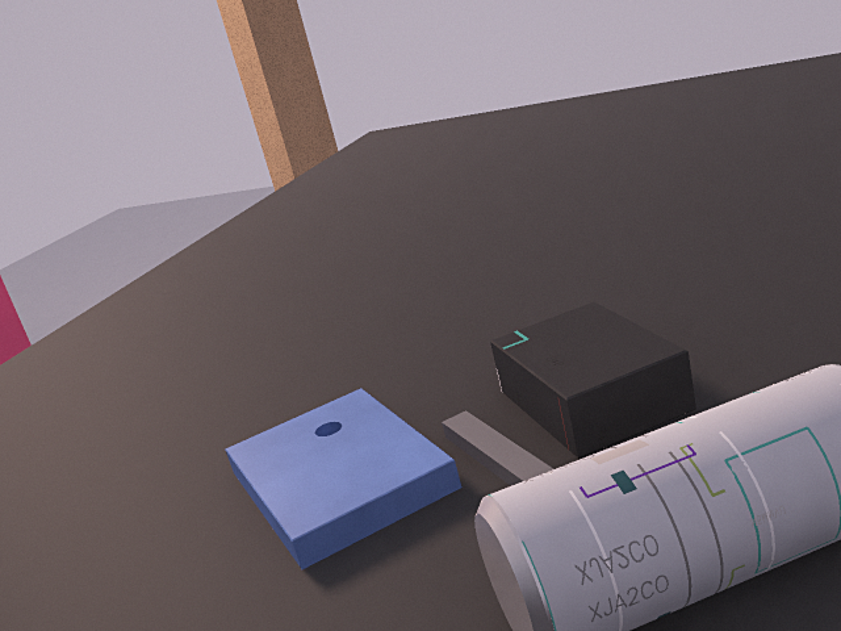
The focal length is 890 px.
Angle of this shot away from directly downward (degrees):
68 degrees
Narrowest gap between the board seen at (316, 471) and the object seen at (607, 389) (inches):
1.9 inches
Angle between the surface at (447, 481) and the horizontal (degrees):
90 degrees
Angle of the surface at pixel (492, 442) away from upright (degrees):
90 degrees
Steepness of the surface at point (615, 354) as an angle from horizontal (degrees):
0 degrees
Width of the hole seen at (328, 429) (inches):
0.5 inches
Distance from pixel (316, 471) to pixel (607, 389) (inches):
5.1 inches
